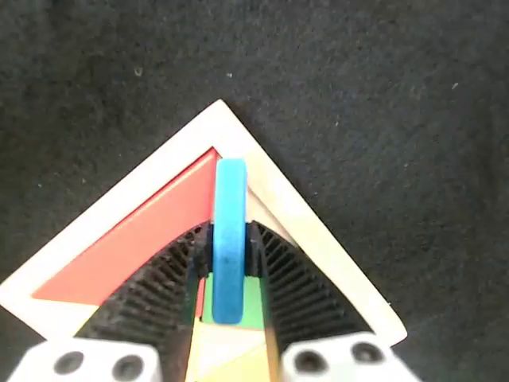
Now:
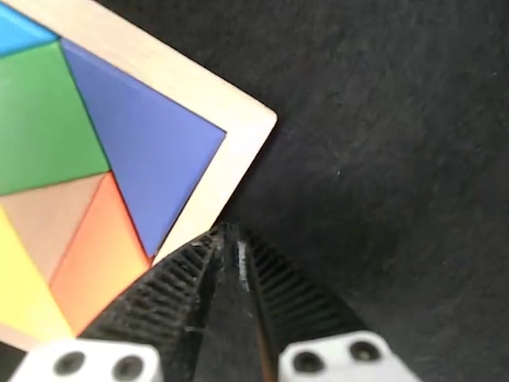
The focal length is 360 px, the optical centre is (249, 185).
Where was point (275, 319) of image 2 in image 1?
on the gripper
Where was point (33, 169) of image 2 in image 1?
hidden
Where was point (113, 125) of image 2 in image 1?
hidden
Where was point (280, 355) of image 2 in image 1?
on the gripper
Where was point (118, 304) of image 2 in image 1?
on the gripper
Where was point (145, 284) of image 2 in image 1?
on the gripper
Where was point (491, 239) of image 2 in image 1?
out of view
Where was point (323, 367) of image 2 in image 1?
on the gripper
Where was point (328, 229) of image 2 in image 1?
hidden
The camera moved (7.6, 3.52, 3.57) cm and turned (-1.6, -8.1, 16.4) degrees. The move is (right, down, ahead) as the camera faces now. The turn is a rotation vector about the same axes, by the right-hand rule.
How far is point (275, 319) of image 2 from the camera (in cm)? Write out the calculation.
Match in image 1: it moves with the camera, so can't triangulate
Estimated depth ≈ 8.8 cm
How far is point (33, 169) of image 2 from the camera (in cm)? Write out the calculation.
Match in image 1: hidden, so can't triangulate
Estimated depth ≈ 10.9 cm
